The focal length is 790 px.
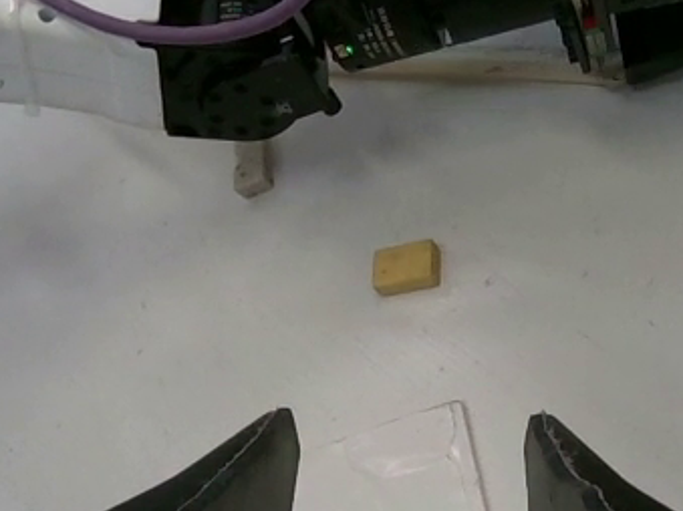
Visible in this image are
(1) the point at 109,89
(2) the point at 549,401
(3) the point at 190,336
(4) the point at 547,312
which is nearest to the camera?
(2) the point at 549,401

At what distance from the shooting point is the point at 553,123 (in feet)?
1.333

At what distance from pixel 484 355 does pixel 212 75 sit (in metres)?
0.177

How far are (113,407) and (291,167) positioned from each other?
17.4 cm

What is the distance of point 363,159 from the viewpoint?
0.462 metres

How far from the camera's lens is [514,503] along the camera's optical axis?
316 mm

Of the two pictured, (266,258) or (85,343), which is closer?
(266,258)

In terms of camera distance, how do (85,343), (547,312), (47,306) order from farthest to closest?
(47,306), (85,343), (547,312)

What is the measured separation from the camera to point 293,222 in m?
0.467

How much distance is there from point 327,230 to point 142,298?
0.131 meters

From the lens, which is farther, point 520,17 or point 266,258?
point 266,258

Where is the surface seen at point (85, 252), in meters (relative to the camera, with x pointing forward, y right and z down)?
(0.552, -0.168, 0.000)

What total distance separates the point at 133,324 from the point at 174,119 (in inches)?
5.88

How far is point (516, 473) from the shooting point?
0.322 metres

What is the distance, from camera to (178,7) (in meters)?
0.380

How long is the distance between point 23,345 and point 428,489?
1.043 feet

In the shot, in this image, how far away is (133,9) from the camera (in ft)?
1.221

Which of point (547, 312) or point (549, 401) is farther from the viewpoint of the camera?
point (547, 312)

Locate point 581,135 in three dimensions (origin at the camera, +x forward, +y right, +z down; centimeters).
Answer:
(39.3, 12.0, -6.0)

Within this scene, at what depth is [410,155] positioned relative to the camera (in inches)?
17.55

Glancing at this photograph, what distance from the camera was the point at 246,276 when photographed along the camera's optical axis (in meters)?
0.463

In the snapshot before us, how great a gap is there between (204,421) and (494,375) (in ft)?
0.537

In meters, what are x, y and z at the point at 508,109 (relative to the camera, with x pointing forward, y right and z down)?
(0.426, 0.090, -0.078)
